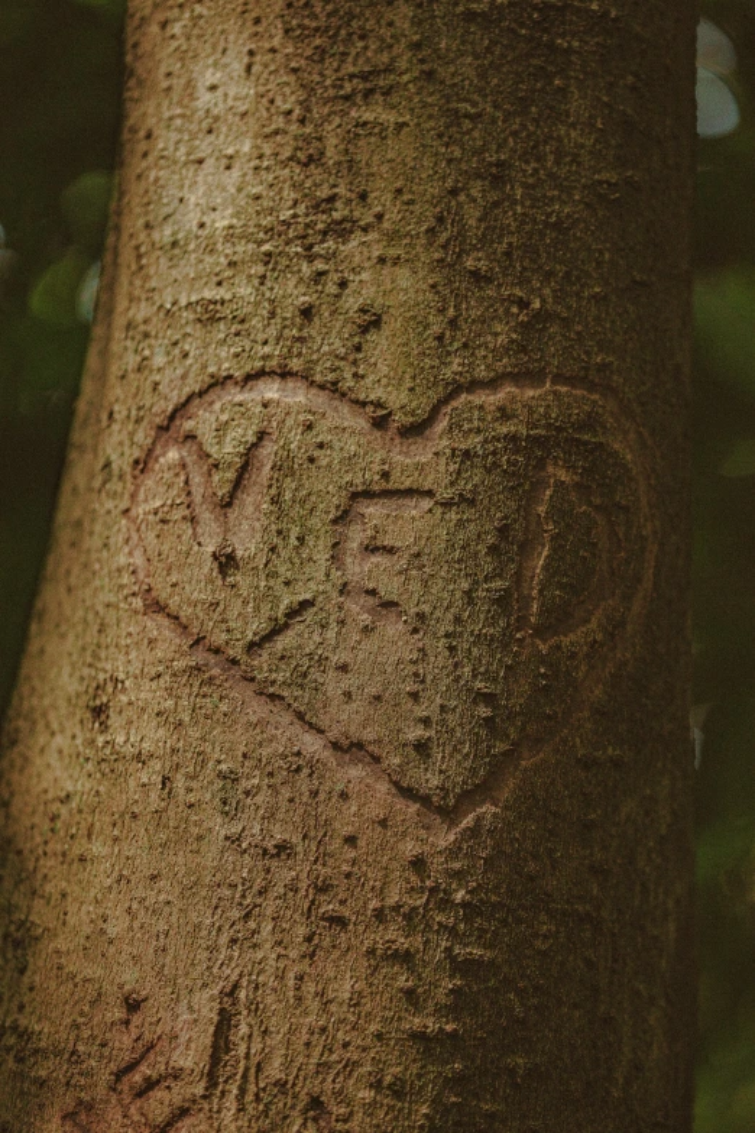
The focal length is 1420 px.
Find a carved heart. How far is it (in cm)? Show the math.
Position in the image: (401, 563)
Edges: (136, 511), (635, 611)
Size in the image = sqrt((635 - 136)^2 + (611 - 511)^2) = 509 px
Physical size ≈ 19.0 cm
Distance = focal length * physical size / size in the image = 1420 * 19.0 / 509 = 53.0 cm
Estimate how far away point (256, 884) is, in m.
0.51
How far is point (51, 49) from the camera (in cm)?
72.9
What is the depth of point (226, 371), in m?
0.55
